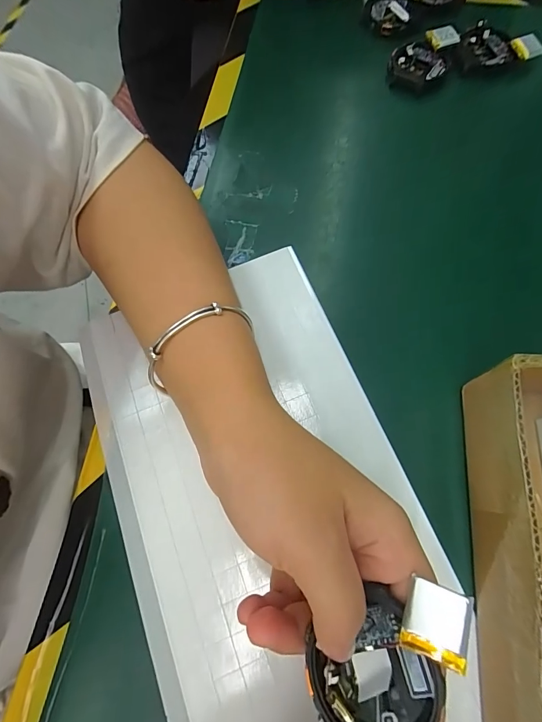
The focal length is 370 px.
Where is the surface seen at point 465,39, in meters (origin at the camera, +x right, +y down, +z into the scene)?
(0.170, -0.281, 0.311)

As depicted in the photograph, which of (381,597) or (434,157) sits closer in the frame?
(381,597)

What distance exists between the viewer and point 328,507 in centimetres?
13.7

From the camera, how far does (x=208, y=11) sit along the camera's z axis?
393 millimetres

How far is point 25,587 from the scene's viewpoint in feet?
0.91

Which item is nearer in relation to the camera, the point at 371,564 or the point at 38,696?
the point at 371,564

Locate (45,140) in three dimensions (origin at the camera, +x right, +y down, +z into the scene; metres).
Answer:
(-0.114, -0.112, 0.182)

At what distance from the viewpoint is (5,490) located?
23.2 cm

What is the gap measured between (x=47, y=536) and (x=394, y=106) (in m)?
0.48

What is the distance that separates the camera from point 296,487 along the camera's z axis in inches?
5.56

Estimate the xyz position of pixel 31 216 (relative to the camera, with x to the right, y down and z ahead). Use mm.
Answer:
(-129, -78, 195)

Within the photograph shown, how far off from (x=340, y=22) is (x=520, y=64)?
0.570 ft

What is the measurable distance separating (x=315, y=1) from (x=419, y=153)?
190mm

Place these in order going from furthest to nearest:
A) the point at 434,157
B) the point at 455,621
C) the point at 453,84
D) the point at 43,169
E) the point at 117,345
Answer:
the point at 434,157 → the point at 453,84 → the point at 117,345 → the point at 43,169 → the point at 455,621

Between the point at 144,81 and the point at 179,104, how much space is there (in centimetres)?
7.8

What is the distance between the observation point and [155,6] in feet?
1.41

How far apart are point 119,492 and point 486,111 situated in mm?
517

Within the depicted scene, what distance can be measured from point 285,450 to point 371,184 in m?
0.44

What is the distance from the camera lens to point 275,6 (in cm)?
35.6

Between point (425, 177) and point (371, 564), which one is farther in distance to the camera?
point (425, 177)

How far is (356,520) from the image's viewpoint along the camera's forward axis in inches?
5.70

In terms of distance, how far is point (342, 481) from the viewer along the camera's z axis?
0.15 meters

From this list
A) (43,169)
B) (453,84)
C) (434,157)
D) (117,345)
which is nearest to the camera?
(43,169)
